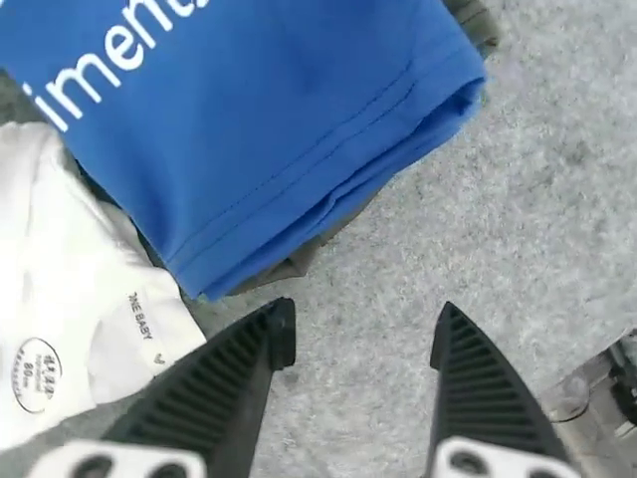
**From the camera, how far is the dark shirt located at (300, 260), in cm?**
20.0

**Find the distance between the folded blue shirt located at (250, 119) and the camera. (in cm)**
15.4

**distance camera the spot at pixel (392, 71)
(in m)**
0.149

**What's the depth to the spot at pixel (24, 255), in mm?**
181

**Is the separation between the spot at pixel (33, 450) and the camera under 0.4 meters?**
Yes.

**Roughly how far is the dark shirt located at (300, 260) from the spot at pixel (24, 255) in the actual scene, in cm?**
11.1

